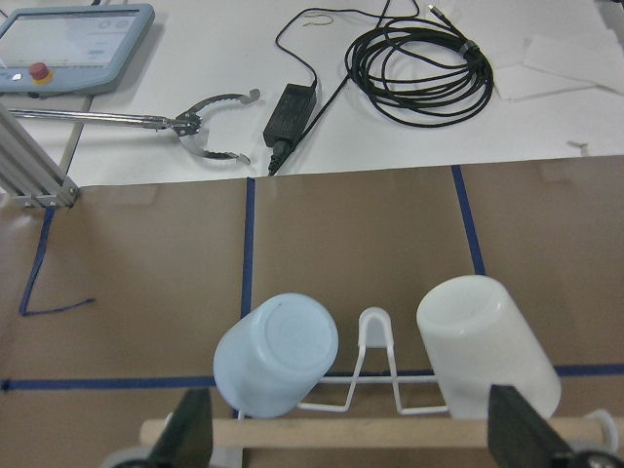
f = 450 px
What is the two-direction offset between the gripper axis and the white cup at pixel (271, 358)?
Left 4.0 cm / down 3.9 cm.
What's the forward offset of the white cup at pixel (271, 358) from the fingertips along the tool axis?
13.3 cm.
